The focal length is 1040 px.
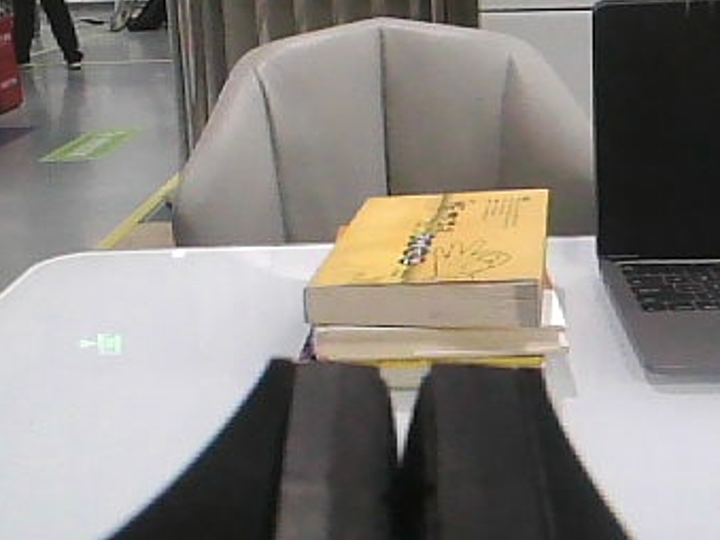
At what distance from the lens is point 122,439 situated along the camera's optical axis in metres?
0.605

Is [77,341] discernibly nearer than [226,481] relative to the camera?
No

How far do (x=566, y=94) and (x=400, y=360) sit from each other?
0.618 meters

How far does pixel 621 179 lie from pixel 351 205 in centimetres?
43.7

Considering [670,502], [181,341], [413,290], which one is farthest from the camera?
[181,341]

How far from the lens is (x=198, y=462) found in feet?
0.314

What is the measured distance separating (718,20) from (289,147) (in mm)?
528

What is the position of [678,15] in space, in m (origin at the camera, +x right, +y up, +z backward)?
(0.247, 0.197, -0.791)

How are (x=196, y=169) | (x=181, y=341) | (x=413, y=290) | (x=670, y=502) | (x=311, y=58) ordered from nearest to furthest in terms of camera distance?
(x=670, y=502)
(x=413, y=290)
(x=181, y=341)
(x=196, y=169)
(x=311, y=58)

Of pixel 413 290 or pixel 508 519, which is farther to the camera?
pixel 413 290

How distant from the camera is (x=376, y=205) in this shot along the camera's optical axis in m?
0.816

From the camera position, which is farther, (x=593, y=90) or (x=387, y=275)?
(x=593, y=90)

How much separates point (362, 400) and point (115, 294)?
75.4cm

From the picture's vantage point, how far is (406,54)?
1.200m

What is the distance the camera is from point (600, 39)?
799 millimetres

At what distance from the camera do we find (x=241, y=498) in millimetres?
91

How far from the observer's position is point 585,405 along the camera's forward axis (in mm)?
609

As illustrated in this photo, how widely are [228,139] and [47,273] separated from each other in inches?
11.52

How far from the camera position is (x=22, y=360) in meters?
0.725

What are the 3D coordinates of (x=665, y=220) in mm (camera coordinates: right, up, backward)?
(243, 40, -818)

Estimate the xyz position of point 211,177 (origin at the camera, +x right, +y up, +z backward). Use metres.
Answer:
(-0.156, 0.097, -1.095)

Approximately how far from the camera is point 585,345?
692 millimetres

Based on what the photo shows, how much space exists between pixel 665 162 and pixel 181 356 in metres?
0.400
